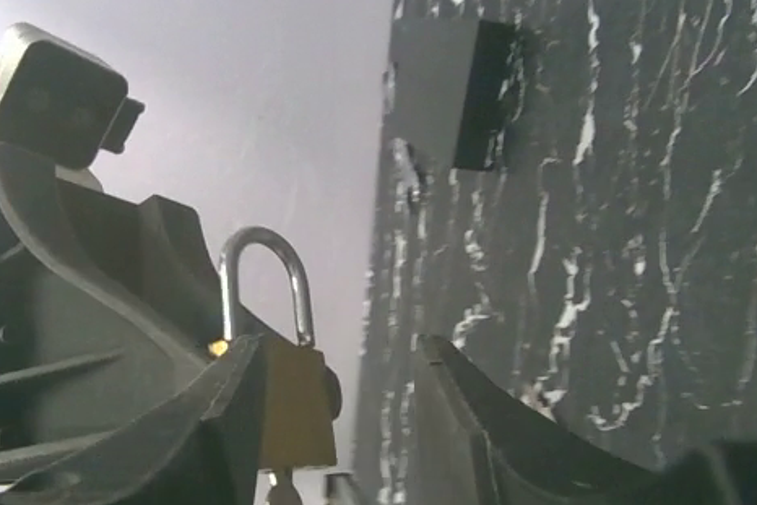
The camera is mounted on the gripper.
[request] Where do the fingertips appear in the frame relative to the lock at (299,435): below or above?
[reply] above
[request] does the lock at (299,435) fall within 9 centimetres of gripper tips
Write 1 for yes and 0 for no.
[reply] 1
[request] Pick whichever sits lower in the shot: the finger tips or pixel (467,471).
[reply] pixel (467,471)
